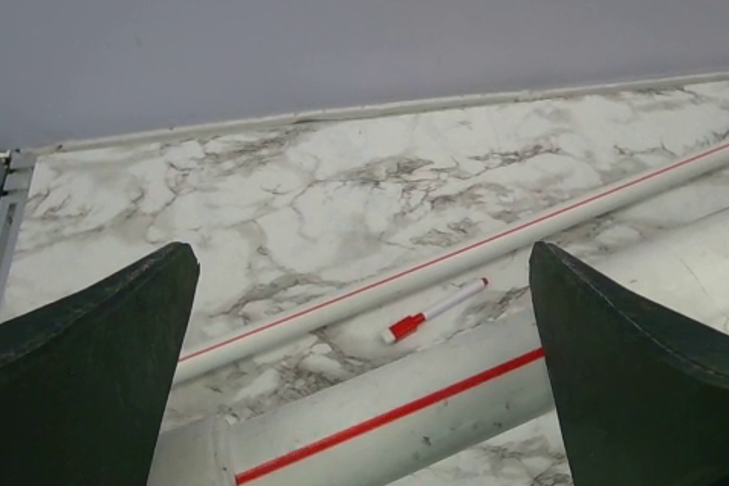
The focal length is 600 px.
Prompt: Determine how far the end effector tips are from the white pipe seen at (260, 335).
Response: Looks like 16.4 in.

